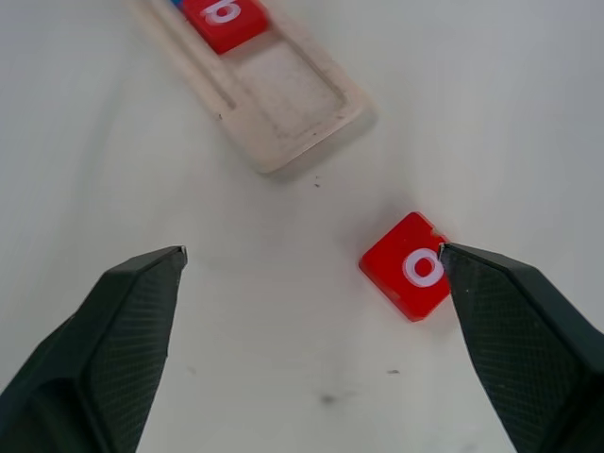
[request] Please estimate how far the spot at (131, 266) lies from the spot at (428, 230). Report lengths in cm.
[reply] 12.5 cm
[request] In this image, which is closer: the spot at (417, 310) or the spot at (192, 41)?
[reply] The spot at (417, 310)
[request] State how much farther from the camera the spot at (428, 230) is than the spot at (131, 266). Report lengths in cm.
[reply] 8.2 cm
[request] camera to the spot at (295, 173) distance pls
Report lengths in cm.
[reply] 18.4 cm
[request] Distance of the spot at (106, 298) from the lens, in cm?
[reply] 6.8 cm
[request] What's the distance to the spot at (319, 134) from the camera position, in cm?
[reply] 19.1 cm
[request] How far is the spot at (192, 41) located from the spot at (106, 298), in cm?
[reply] 18.7 cm
